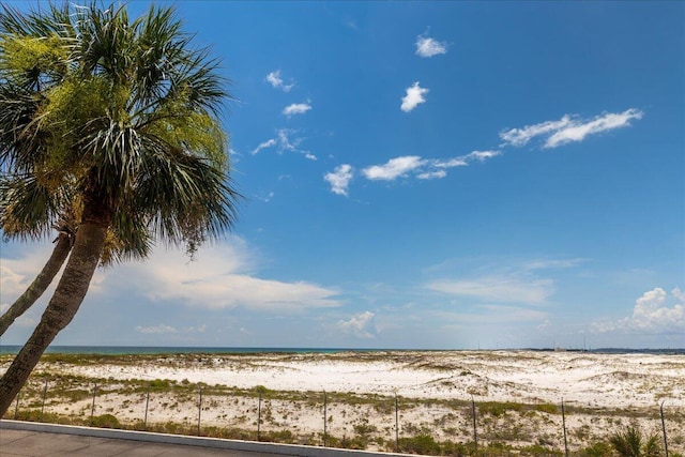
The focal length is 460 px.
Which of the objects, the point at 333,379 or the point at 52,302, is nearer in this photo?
the point at 52,302

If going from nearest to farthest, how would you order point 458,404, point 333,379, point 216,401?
1. point 458,404
2. point 216,401
3. point 333,379

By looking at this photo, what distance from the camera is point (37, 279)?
339 inches

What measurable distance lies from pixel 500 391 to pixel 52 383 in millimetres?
31814

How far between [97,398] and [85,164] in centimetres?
2319

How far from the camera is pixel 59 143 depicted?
6188 millimetres

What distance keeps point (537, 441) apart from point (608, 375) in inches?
1382

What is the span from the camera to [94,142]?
6117 millimetres

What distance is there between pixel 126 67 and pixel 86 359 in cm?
7183

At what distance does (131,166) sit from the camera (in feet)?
20.2

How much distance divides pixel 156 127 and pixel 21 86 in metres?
1.98

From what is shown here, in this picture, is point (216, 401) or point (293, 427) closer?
point (293, 427)

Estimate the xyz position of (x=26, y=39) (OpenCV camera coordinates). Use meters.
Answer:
(-4.54, -2.72, 6.64)

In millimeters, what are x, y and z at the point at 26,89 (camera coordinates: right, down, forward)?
(-4708, -2071, 6891)

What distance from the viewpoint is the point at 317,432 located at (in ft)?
53.6

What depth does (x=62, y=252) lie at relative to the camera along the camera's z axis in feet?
28.9

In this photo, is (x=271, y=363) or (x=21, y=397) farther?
(x=271, y=363)

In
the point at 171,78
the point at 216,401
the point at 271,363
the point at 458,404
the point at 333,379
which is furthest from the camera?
the point at 271,363

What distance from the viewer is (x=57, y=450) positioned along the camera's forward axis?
506 inches

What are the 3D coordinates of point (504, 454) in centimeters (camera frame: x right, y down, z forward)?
(450, 626, 1284)

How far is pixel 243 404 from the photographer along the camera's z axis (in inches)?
904

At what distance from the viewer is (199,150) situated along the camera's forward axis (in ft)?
24.0

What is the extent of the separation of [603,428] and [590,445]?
3.39 m
